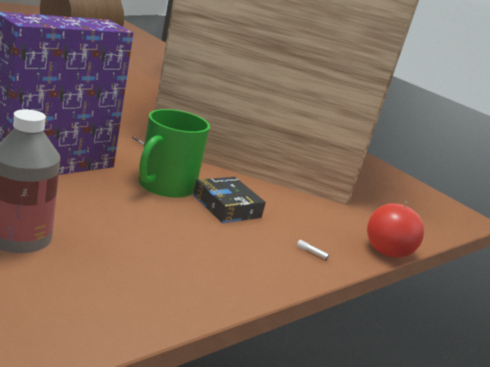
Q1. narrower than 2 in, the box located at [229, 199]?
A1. No.

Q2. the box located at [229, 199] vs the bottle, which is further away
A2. box

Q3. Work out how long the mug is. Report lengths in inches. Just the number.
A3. 5.3

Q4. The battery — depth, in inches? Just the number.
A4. 29.1

